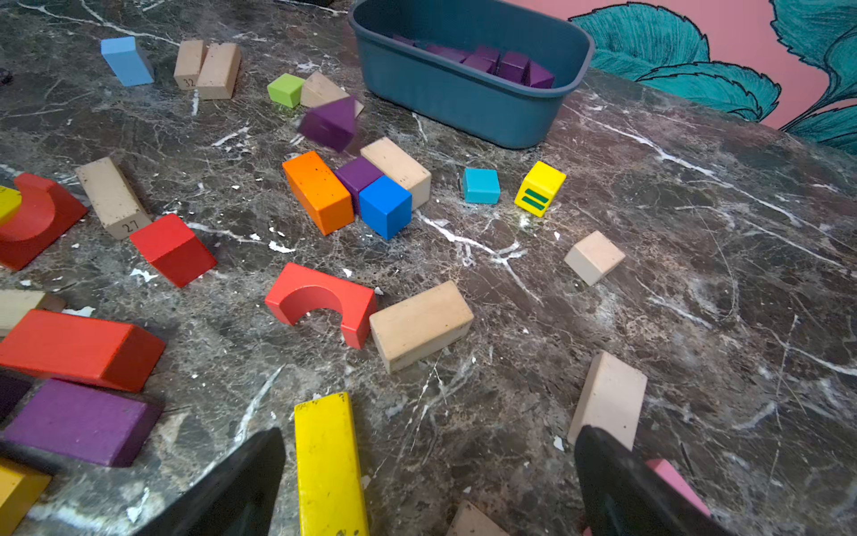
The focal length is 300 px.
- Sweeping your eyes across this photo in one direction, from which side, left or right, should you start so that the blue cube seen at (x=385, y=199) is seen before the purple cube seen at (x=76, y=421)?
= right
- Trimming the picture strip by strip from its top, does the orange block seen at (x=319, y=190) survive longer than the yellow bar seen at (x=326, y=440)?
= no
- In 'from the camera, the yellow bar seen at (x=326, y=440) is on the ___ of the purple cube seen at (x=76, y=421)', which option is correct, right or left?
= right
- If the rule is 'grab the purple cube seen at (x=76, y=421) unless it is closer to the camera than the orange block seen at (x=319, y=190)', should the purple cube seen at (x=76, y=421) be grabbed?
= no
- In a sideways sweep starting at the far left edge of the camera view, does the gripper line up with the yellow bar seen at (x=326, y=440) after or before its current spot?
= before
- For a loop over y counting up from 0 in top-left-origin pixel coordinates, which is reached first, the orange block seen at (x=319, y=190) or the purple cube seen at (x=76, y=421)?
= the orange block
